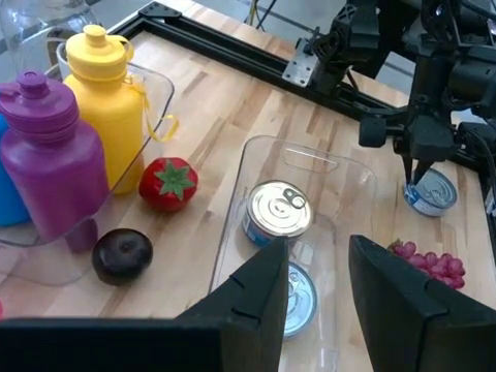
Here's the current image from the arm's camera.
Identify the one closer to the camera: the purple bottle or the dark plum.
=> the purple bottle
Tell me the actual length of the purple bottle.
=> 13.4 cm
